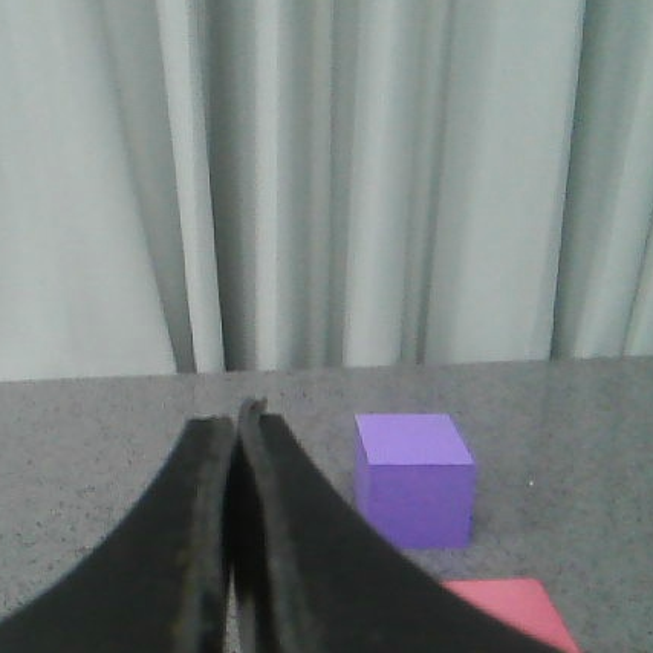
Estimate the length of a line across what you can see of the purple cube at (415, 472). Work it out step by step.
Real size ≈ 8.0 cm
Edges: (415, 415), (415, 546)
Size in pixels = 546 - 415 = 131 px
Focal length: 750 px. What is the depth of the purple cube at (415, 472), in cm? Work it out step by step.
Distance = focal length × real size / size in pixels = 750 × 8.0 / 131 = 45.8 cm
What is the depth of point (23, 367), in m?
0.696
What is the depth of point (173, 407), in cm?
63.3
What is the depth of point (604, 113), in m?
0.651
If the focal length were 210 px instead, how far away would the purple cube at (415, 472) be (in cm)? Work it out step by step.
Distance = focal length × real size / size in pixels = 210 × 8.0 / 131 = 12.8 cm
